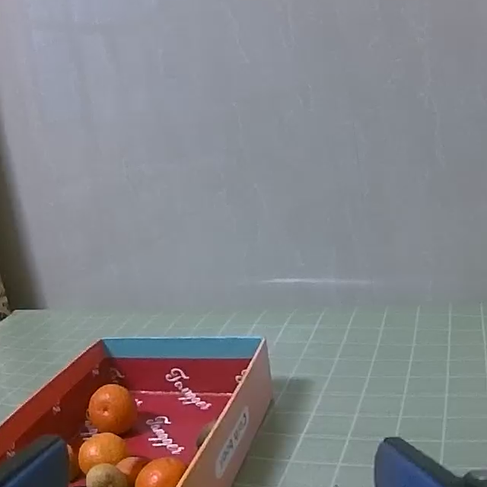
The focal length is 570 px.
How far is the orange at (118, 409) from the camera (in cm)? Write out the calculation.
Physical size ~ 4.2 cm
Endpoints: (89, 402), (137, 414)
Size in the image = sqrt((137 - 89)**2 + (414 - 402)**2) = 49 px
Depth = focal length * physical size / size in the image = 570 * 4.2 / 49 = 48.9 cm
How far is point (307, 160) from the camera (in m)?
0.665
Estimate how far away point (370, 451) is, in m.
0.402
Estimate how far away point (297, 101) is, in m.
0.644
